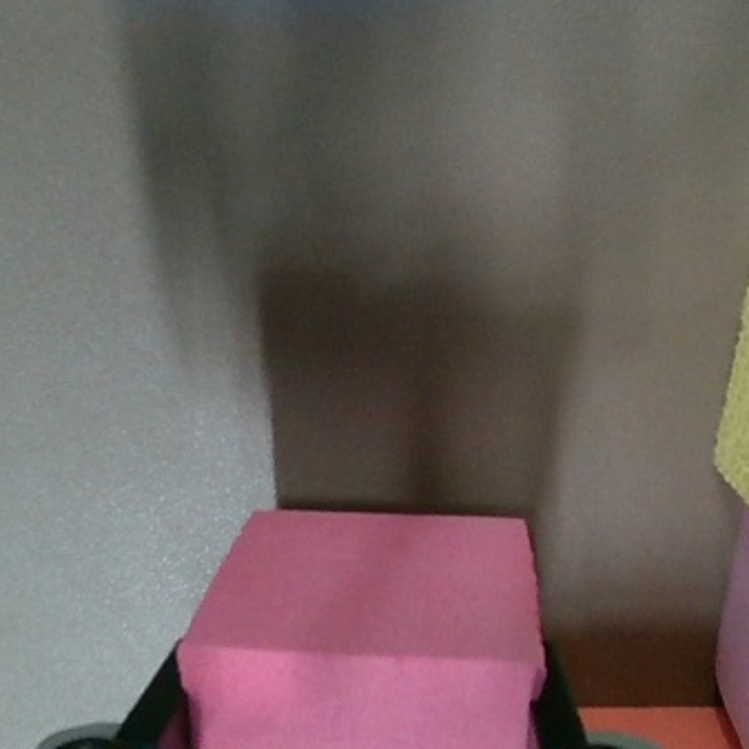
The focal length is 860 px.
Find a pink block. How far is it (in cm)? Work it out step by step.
Pixel: (364, 665)
Opposite edges: (193, 710), (528, 710)
Size in pixels = 528 - 193 = 335 px
Physical size ≈ 5.3 cm
Depth = focal length · physical size / size in pixels = 860 · 5.3 / 335 = 13.6 cm
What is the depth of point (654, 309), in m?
0.194
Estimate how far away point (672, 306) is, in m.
0.194
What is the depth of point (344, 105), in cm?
17.6
